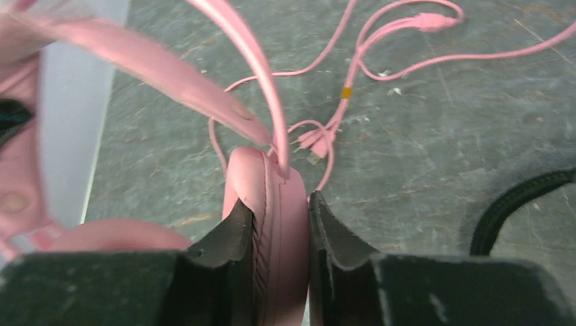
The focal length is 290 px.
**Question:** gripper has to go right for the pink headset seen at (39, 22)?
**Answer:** No

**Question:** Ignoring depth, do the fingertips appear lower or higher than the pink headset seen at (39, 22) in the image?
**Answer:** The fingertips are lower in the image.

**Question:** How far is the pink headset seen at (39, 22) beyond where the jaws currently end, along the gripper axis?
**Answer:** The approach-axis offset between the TCP and the pink headset seen at (39, 22) is 3.9 centimeters.

